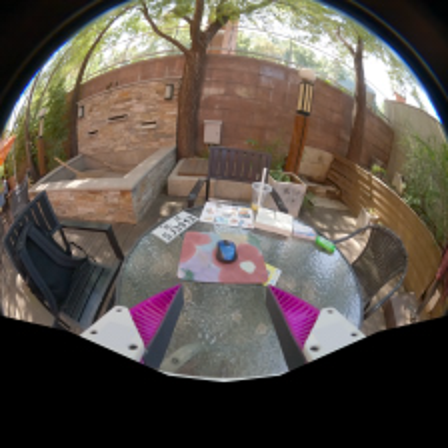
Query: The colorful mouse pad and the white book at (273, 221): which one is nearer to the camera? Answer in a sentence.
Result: It's the colorful mouse pad.
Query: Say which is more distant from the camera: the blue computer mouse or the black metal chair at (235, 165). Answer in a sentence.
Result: That's the black metal chair.
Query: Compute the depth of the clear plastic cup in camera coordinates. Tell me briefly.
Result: Depth: 28.3in.
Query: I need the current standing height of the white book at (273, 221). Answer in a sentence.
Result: It's 1.3in tall.
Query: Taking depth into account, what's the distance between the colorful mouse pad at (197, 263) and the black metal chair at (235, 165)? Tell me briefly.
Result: About 39.6in apart.
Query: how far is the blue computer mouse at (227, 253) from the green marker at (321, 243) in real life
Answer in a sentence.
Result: I'd say 15.0in.
